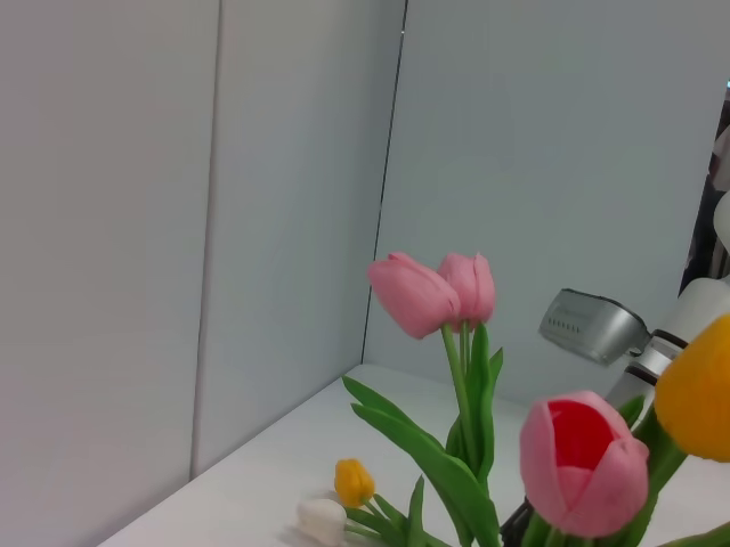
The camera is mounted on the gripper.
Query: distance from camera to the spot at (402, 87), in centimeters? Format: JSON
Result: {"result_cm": 102.0}
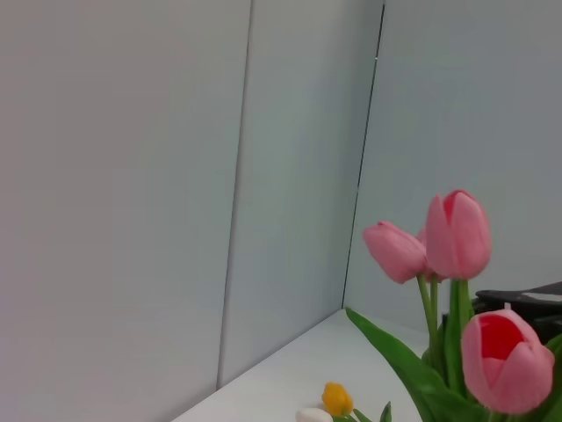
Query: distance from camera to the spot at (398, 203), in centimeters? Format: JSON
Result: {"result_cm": 105.9}
